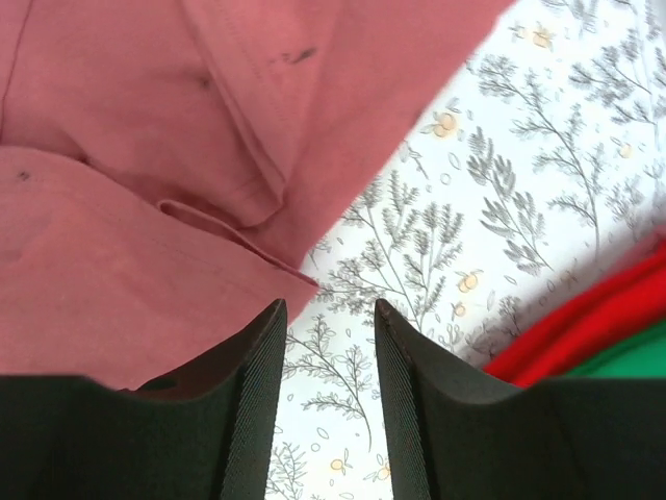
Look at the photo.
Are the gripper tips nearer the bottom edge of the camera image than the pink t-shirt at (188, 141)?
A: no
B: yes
B
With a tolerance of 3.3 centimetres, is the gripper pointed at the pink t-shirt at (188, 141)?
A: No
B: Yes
A
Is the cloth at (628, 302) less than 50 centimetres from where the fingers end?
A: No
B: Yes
B
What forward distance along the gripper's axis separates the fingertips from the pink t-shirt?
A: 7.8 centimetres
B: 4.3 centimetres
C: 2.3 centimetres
A
